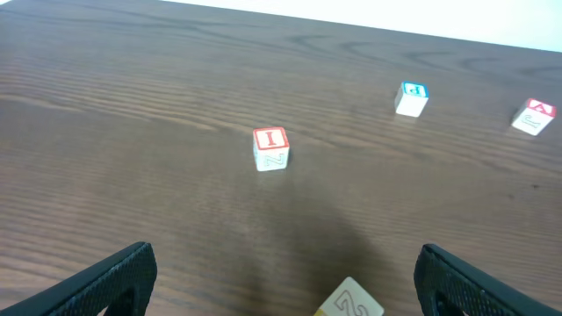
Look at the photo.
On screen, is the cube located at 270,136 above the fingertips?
Yes.
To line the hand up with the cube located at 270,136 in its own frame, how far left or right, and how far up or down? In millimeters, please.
The gripper should go 12 mm left and 31 mm down.
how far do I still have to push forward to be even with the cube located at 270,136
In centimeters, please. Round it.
19 cm from the fingertips.
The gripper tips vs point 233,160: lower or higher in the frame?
In the frame, the gripper tips appear lower than point 233,160.
